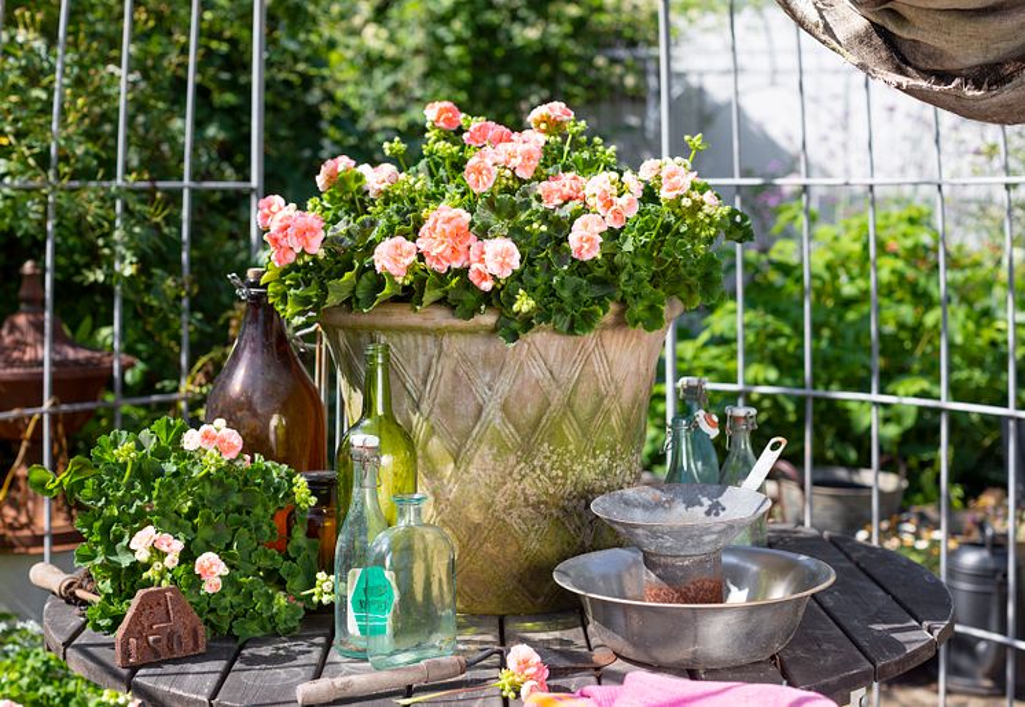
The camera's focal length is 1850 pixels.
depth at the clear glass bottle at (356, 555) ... 2.07 metres.
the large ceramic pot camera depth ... 2.20 metres.
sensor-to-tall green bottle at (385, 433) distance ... 2.17 metres.
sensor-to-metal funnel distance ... 2.15 metres.
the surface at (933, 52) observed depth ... 2.05 metres.
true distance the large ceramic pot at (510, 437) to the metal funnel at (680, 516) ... 0.22 metres.
